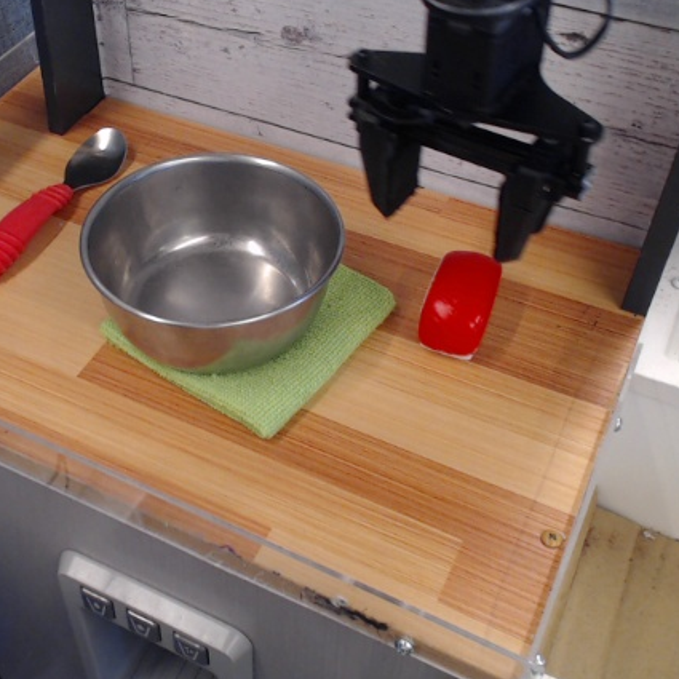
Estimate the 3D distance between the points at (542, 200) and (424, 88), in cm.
6.1
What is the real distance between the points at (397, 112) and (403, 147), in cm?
2.2
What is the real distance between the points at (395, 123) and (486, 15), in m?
0.07
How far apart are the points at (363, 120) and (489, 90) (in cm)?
5.8
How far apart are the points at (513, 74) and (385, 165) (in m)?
0.06
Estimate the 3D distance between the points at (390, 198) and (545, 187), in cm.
7.4
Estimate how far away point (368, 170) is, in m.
0.41
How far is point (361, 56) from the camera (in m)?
0.39
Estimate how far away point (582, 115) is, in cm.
35.0
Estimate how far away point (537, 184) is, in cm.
35.6
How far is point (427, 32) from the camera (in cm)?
34.8
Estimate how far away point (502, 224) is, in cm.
37.9
